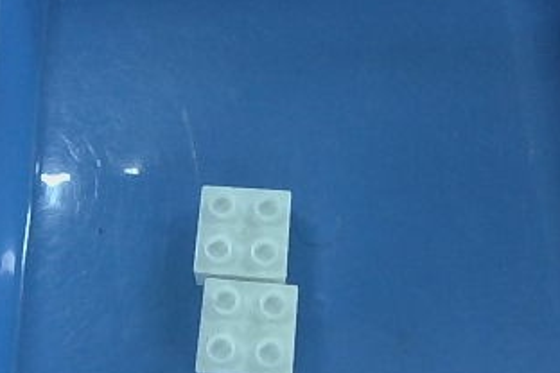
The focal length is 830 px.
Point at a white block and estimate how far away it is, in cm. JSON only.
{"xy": [246, 341], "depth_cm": 27.5}
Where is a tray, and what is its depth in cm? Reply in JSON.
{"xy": [442, 54], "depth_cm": 33.1}
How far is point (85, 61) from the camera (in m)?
0.34
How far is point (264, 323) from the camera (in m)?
0.28
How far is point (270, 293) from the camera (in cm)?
27.9
